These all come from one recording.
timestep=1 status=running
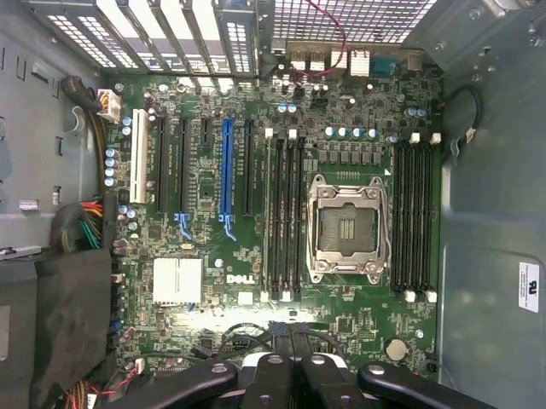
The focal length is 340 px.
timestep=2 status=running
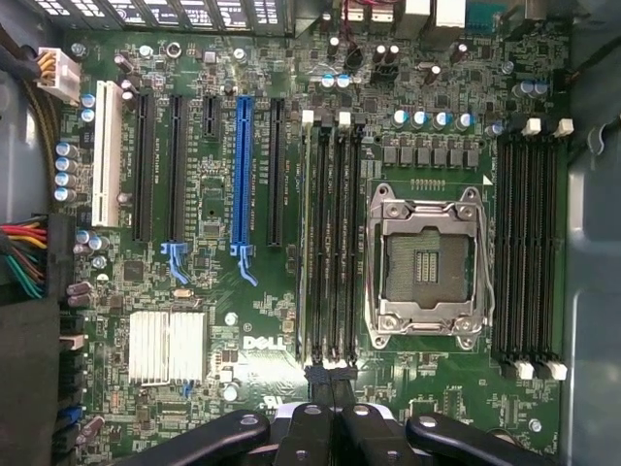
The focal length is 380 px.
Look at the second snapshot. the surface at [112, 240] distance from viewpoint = 239 millimetres.
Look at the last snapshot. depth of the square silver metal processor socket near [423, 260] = 241 millimetres.
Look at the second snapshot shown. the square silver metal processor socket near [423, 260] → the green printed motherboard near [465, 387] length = 87 millimetres.
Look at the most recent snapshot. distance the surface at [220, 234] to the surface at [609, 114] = 240 millimetres.
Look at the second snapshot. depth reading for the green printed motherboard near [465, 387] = 244 millimetres.
